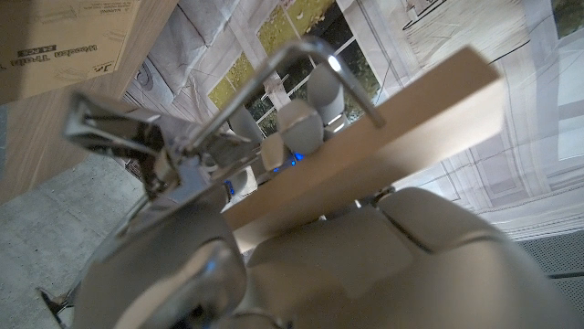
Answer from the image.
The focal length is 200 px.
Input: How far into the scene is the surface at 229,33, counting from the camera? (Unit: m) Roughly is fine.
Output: 0.42 m.
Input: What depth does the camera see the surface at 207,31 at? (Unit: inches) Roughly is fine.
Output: 17 in.
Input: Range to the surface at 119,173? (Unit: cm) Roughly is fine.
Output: 87 cm.
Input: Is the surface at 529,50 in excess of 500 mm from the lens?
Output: No.
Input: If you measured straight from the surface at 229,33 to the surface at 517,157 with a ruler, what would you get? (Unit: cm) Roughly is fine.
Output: 62 cm.
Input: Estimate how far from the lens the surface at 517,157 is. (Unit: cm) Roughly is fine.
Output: 40 cm.
